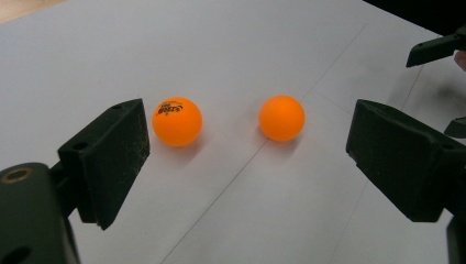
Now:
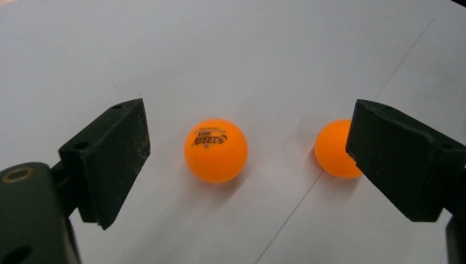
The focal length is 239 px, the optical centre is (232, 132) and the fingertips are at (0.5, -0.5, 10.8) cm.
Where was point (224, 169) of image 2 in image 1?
[182, 135]
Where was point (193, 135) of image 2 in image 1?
[158, 108]
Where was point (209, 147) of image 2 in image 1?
[168, 115]
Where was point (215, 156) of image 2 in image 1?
[174, 122]
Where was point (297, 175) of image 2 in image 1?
[246, 142]
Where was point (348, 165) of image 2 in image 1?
[287, 131]
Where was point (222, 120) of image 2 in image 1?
[182, 98]
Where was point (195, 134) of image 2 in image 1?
[159, 107]
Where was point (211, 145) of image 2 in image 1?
[170, 113]
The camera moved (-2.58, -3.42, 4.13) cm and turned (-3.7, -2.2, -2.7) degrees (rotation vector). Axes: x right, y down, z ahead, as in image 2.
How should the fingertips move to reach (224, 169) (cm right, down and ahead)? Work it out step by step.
In image 1: (182, 135)
Lens distortion: small
Without the rotation = (182, 135) rotated by (3.7, 2.2, 2.7) degrees = (192, 117)
Shift in y = 117 - 169 = -52 px
Pixels from centre = 117 - 132 = -15 px
Depth = (focal length * move down - pixels from centre * move ahead) / shift = (239 * (-3.42) - (-15) * 4.13) / (-52) = (-817.38 - (-61.95)) / (-52) = -755.43 / (-52) = 14.5 cm
Right of the camera = (x - centre x) * depth / focal length = (224 - 232) * 14.5 / 239 = -0.5 cm
Down from the camera = (y - centre y) * depth / focal length = (169 - 132) * 14.5 / 239 = 2.2 cm
Offset = (right, down, depth) - fingertips = (-0.5, 2.2, 14.5) - (0.5, -0.5, 10.8) = (-1.0, 2.7, 3.7) cm
Is that point where the fingertips would close? no
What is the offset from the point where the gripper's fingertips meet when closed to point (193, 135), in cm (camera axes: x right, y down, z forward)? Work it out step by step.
In image 1: (158, 108)
Lens distortion: small
Without the rotation = (158, 108) rotated by (3.7, 2.2, 2.7) degrees = (169, 89)
Shift in y = 89 - 135 = -46 px
Pixels from centre = 89 - 132 = -43 px
Depth = (focal length * move down - pixels from centre * move ahead) / shift = (239 * (-3.42) - (-43) * 4.13) / (-46) = (-817.38 - (-177.59)) / (-46) = -639.79 / (-46) = 13.9 cm
Right of the camera = (x - centre x) * depth / focal length = (193 - 232) * 13.9 / 239 = -2.3 cm
Down from the camera = (y - centre y) * depth / focal length = (135 - 132) * 13.9 / 239 = 0.2 cm
Offset = (right, down, depth) - fingertips = (-2.3, 0.2, 13.9) - (0.5, -0.5, 10.8) = (-2.8, 0.7, 3.1) cm
Is that point where the fingertips would close? no
